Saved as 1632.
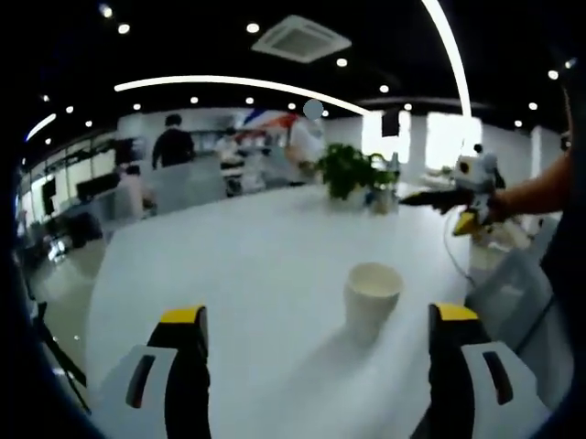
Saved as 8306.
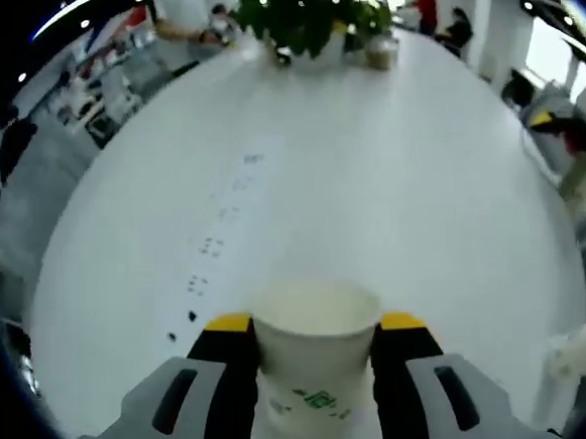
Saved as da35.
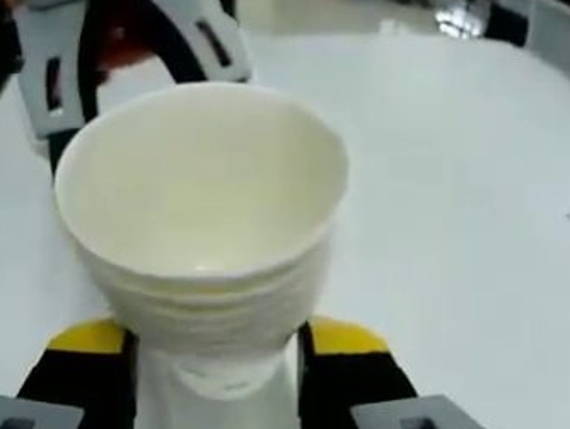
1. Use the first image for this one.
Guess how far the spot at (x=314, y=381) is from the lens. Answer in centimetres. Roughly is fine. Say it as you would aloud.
nineteen centimetres
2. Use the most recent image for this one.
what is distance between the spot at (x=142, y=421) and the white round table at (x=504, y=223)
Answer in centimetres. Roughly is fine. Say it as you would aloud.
thirty-two centimetres
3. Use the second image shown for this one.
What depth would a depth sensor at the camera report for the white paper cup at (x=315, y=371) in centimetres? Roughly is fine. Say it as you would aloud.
seven centimetres
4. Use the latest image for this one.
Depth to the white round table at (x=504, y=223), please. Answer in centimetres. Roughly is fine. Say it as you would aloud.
twenty-nine centimetres
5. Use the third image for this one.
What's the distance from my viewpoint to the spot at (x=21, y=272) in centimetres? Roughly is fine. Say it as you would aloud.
twenty centimetres
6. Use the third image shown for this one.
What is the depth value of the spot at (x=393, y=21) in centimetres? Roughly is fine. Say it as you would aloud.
three hundred eighty-seven centimetres
